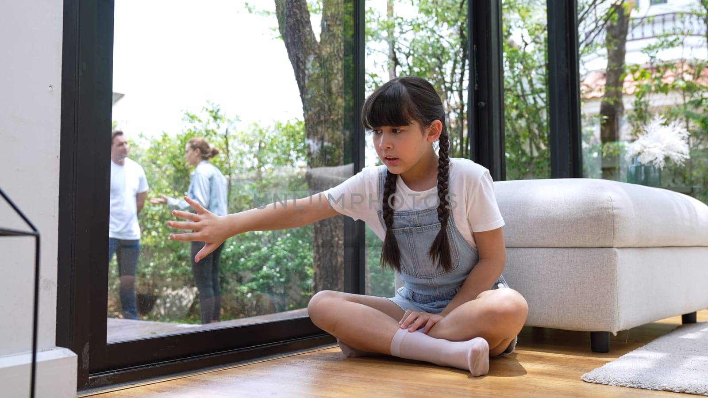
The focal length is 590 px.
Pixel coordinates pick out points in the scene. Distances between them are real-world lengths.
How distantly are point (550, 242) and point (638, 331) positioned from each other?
75 centimetres

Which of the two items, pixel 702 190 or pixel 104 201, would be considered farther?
pixel 702 190

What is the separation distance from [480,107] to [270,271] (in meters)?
1.58

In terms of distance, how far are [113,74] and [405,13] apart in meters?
1.47

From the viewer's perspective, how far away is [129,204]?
172 centimetres

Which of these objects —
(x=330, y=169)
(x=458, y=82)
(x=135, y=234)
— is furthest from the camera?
(x=458, y=82)

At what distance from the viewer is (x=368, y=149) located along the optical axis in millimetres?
2324

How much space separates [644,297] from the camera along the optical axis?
195 cm

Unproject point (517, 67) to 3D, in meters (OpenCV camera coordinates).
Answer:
(0.91, -0.73, 3.29)

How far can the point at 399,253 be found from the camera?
1.71 metres

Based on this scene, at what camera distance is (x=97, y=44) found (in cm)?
138

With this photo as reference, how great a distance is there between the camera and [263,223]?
162cm

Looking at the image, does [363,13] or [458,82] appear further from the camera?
[458,82]

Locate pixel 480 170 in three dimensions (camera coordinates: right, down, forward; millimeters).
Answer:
(358, -81, 1687)

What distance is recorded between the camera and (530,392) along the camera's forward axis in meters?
1.28

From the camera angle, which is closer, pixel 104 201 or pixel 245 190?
pixel 104 201

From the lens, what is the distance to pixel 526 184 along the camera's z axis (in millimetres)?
2057

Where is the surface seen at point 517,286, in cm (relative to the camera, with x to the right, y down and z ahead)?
(55, 29, 198)

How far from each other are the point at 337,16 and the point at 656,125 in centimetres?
219

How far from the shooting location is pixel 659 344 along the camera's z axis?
1904 mm

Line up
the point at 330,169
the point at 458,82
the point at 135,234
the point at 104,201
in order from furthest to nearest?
the point at 458,82 > the point at 330,169 > the point at 135,234 > the point at 104,201

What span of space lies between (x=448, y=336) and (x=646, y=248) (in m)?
0.88

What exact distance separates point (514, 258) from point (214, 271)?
3.23ft
